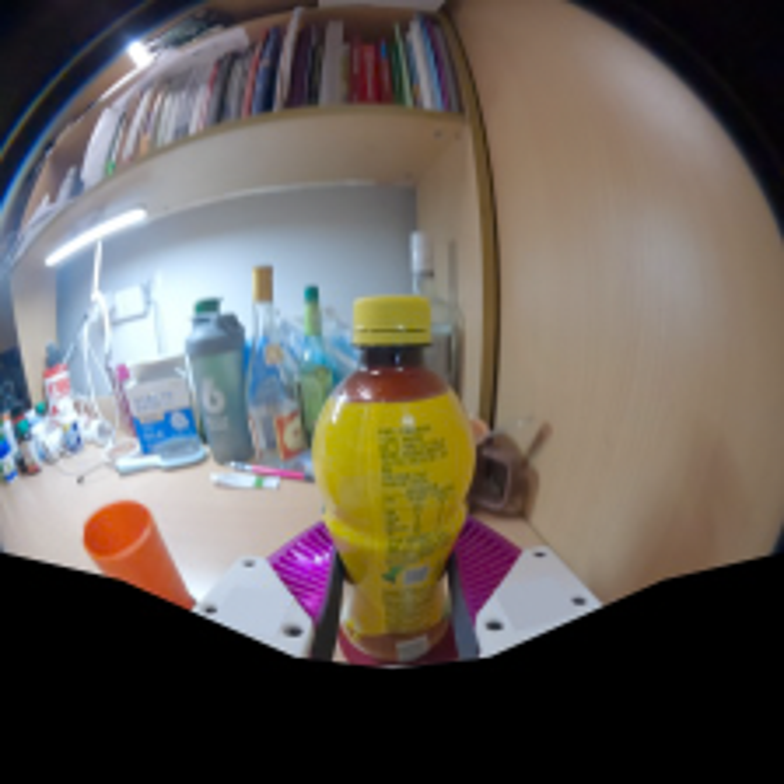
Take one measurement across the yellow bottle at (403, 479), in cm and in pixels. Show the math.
Actual size ≈ 4.8 cm
Endpoints: (316, 479), (470, 479)
Size in pixels = 470 − 316 = 154 px
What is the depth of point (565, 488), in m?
0.232
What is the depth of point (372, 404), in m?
0.083
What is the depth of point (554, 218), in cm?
20.3
